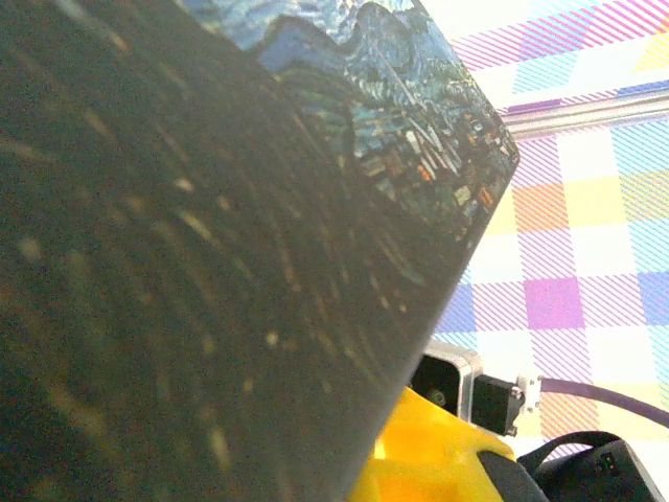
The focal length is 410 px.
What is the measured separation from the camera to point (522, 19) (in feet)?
1.77

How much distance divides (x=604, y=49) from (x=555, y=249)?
32.3 cm

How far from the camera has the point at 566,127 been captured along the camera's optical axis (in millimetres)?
754

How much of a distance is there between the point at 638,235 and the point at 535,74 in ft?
1.07

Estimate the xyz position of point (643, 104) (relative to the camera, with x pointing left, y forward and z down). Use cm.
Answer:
(-55.4, 71.4, -26.1)

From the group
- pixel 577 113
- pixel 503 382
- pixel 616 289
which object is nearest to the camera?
pixel 503 382

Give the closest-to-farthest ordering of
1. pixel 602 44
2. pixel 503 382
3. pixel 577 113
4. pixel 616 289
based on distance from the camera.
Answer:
pixel 503 382
pixel 602 44
pixel 616 289
pixel 577 113

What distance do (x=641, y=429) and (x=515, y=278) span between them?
29.6 cm

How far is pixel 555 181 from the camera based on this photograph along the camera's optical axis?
0.76 m

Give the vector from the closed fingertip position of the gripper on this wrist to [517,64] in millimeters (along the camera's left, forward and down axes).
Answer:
(-292, 536, -326)

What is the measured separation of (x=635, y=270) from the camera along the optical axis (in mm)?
688

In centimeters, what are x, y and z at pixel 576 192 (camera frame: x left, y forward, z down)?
(-45.1, 74.0, -10.8)

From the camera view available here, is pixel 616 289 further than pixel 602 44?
Yes

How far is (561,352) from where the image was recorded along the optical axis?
696mm

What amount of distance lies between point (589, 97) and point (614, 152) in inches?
4.31

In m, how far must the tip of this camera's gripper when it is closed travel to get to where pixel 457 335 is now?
0.71

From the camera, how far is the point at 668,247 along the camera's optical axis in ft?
2.23

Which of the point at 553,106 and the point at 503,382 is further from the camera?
the point at 553,106

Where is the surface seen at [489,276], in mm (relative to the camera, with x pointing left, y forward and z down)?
(-298, 757, 45)

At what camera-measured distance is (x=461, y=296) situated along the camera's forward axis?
76.5 centimetres

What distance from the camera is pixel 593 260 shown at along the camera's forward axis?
2.329 feet

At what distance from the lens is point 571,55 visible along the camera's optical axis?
2.007 ft

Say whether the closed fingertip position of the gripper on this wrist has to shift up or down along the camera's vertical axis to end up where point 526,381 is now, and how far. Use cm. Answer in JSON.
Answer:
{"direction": "down", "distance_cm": 2.5}

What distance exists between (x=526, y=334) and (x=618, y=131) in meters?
0.41

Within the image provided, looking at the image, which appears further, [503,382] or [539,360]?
[539,360]

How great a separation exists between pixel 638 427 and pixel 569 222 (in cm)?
34.8
